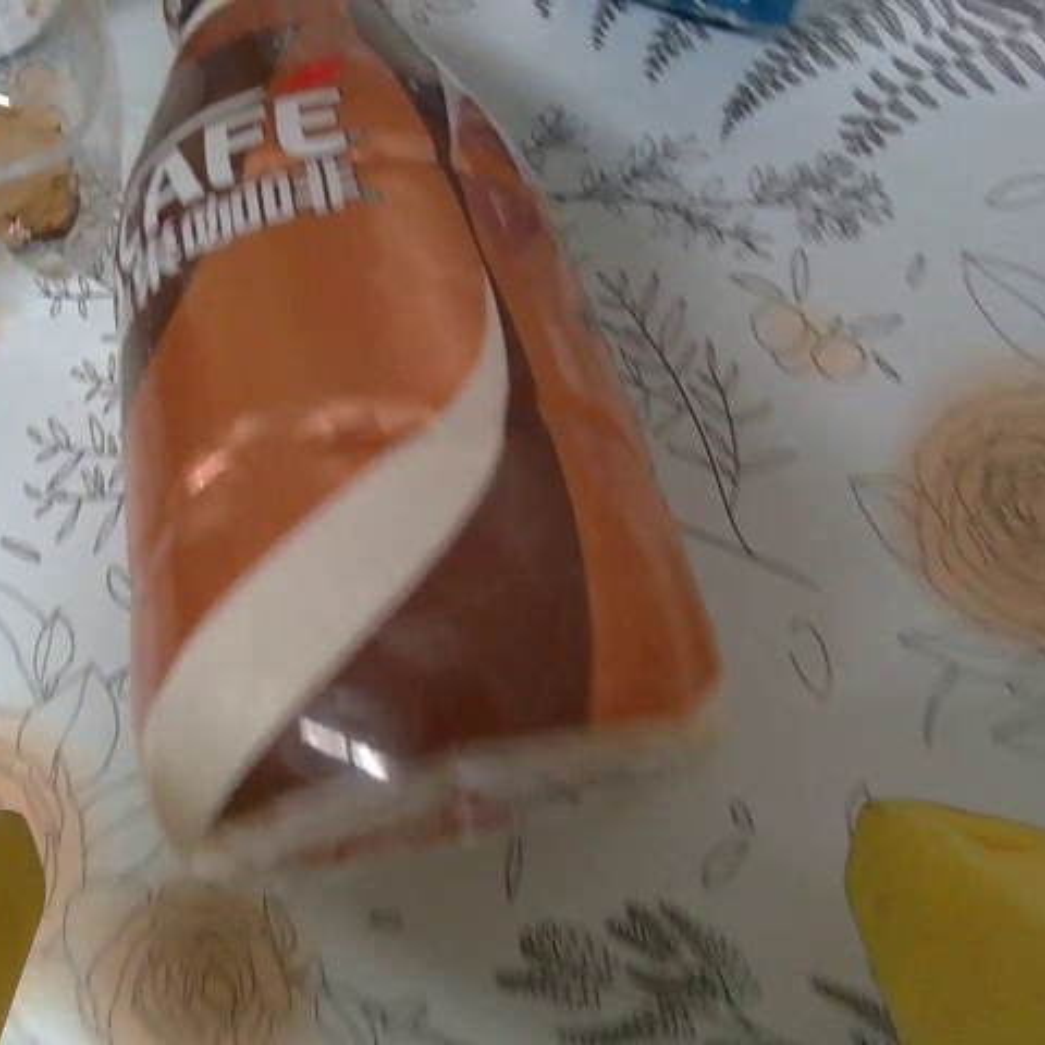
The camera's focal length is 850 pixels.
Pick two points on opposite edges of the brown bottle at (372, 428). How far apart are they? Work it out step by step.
Real span ≈ 5.0 cm
Edges: (128, 438), (632, 419)
Apparent span = sqrt((632 - 128)^2 + (438 - 419)^2) = 504 px
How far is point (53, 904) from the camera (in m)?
0.121
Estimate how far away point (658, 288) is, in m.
0.143
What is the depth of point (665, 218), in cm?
14.7
